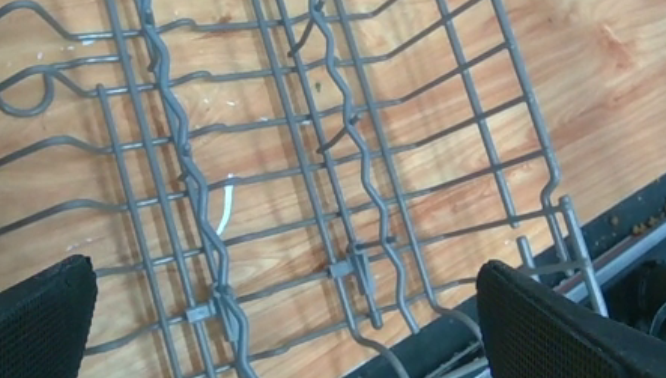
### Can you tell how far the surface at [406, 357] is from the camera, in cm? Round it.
38 cm.

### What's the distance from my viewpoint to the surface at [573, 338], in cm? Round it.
10 cm.

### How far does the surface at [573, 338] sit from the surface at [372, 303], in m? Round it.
0.26 m.

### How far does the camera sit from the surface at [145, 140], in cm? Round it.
32 cm.

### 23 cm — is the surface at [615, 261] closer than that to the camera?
No.

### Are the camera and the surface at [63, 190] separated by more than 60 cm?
No.

